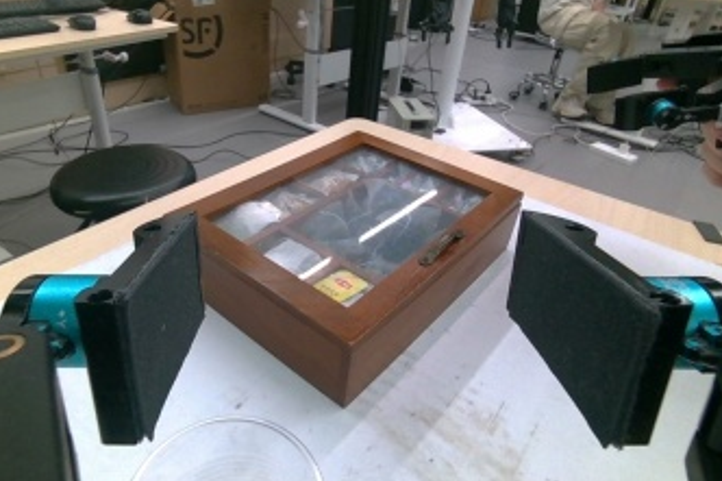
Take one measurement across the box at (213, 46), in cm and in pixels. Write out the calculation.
Actual size ≈ 55.4 cm
Edge pixels: (166, 46), (268, 46)
Size in pixels = 268 − 166 = 102 px
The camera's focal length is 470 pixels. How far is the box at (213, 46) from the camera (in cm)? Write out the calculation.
Distance from the camera = focal length × actual size ÷ size in pixels = 470 × 55.4 ÷ 102 = 255.3 cm
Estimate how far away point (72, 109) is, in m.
1.742
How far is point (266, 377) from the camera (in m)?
0.321
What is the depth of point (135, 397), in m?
0.073
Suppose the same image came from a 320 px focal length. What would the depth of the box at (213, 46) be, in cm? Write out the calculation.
Distance from the camera = focal length × actual size ÷ size in pixels = 320 × 55.4 ÷ 102 = 173.8 cm
